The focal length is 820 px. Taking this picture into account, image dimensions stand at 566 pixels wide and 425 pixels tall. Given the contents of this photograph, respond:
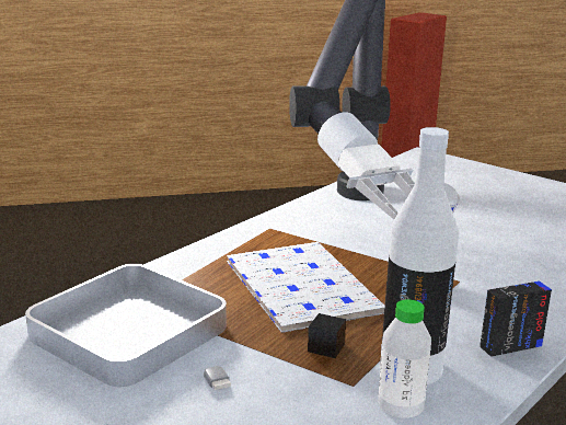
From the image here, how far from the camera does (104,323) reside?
1.082m

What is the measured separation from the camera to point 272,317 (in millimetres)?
1110

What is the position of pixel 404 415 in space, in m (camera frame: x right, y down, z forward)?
(0.135, 0.226, 0.915)

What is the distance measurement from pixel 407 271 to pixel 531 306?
0.676ft

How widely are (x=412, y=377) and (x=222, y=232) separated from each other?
557mm

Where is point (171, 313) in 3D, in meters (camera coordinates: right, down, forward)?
(-0.152, 0.138, 1.111)

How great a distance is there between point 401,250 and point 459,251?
43.3 cm

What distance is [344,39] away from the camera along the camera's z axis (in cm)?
137.4

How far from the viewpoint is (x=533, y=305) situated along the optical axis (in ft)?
3.384

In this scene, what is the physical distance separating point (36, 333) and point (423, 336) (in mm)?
482

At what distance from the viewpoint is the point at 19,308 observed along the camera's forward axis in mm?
2754

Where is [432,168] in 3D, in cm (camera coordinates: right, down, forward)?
(16.2, -4.8, 89.6)

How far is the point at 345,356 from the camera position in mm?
1029

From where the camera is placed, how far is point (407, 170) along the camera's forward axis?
1278 mm

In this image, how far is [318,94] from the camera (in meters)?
1.347

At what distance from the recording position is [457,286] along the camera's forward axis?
47.84 inches

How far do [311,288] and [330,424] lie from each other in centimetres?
29.9

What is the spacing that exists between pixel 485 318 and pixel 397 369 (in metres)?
0.197
